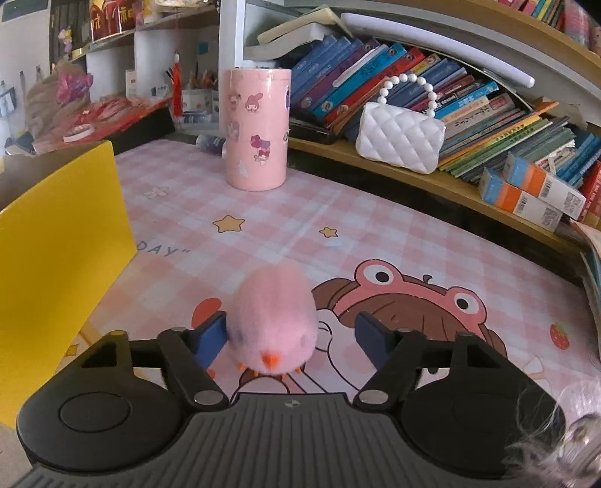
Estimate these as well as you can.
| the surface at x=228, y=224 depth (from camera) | 305 millimetres. |
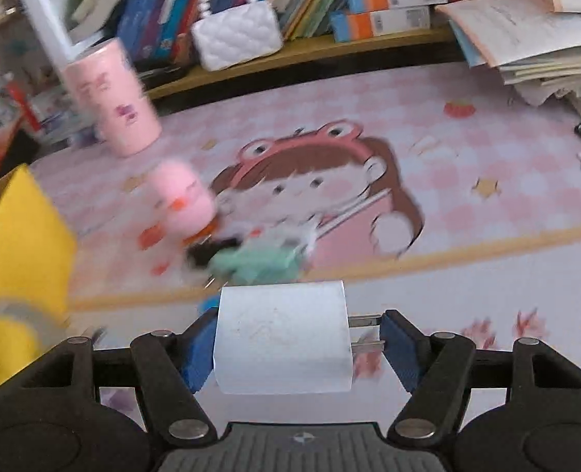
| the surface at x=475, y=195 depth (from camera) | 301 millimetres. |
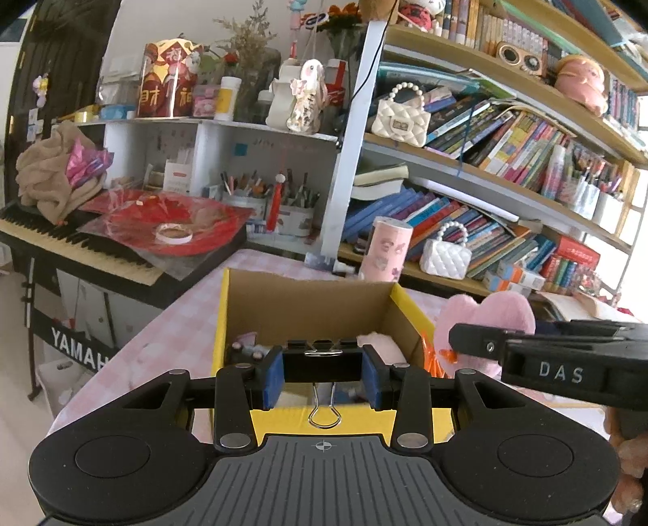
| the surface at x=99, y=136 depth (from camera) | 730 millimetres. |
